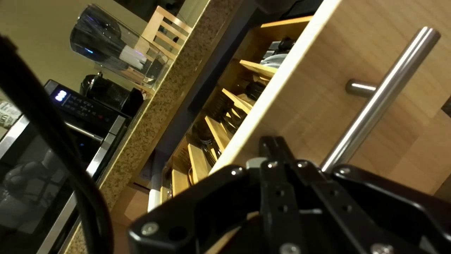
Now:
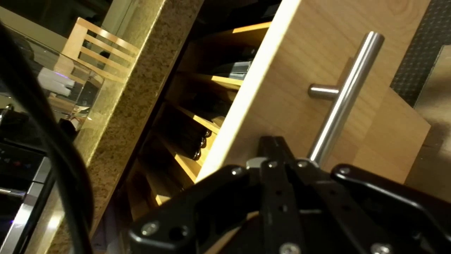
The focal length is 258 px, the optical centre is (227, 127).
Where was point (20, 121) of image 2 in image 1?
[106, 86]
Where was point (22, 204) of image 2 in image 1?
[100, 147]
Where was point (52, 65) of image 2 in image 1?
[133, 44]
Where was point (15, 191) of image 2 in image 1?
[97, 136]
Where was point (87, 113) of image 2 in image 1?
[152, 84]
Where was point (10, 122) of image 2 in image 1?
[98, 85]
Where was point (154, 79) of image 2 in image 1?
[195, 57]
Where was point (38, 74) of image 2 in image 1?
[122, 50]
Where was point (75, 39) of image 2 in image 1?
[153, 24]
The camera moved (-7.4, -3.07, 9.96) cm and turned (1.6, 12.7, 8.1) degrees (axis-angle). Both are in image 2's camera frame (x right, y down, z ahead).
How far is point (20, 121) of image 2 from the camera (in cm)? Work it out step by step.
In image 1: (106, 86)
Lens distortion: small
With the camera's turn undone = (106, 86) rotated by (-1.6, -12.7, -8.1) degrees = (22, 112)
Disparity in y = 112 − 121 = -9 px, too small to triangulate
Depth ≈ 77.8 cm
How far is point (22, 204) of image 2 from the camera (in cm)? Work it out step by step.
In image 1: (100, 147)
Lens distortion: small
With the camera's turn undone = (100, 147) rotated by (-1.6, -12.7, -8.1) degrees = (24, 183)
Disparity in y = 183 − 204 = -21 px
Pixels from centre = 183 − 127 = 56 px
Depth = (focal length × move down − pixels from centre × move ahead) ÷ disparity = (258 × (-3.07) − 56 × 9.96) ÷ (-21) = (-792.06 − 557.76) ÷ (-21) = -1349.82 ÷ (-21) = 64.3 cm
